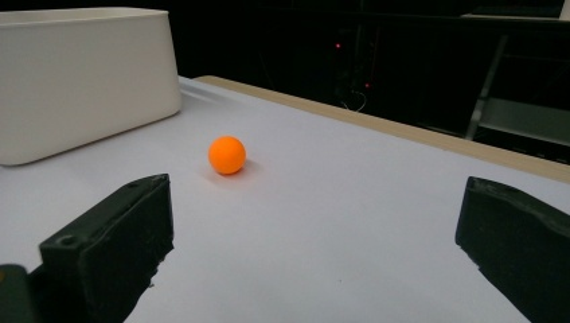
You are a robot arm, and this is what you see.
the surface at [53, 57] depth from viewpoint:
0.314 metres.
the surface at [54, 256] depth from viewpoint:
0.055 metres.
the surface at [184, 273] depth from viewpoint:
0.211 metres.
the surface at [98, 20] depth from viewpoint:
0.332 metres.
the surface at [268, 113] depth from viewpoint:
0.473 metres.
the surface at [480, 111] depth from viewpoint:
1.398 metres.
